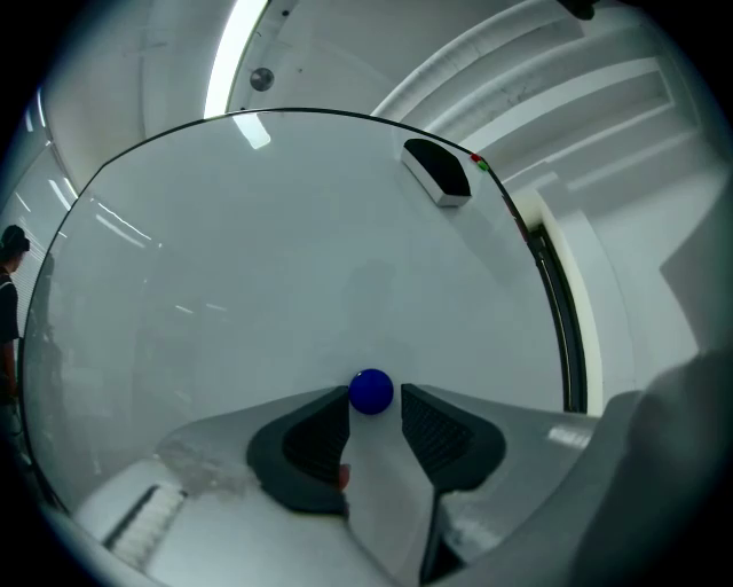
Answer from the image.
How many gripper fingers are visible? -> There are two gripper fingers.
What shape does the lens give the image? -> The wide-angle lens gives a rounded, distorted view with dark corners.
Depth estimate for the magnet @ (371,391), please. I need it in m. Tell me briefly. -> Estimated at 0.098 m.
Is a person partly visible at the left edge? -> Yes, a person is there.
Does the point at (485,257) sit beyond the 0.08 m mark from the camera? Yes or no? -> yes
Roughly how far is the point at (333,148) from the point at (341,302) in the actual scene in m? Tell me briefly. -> Close to 0.222 m.
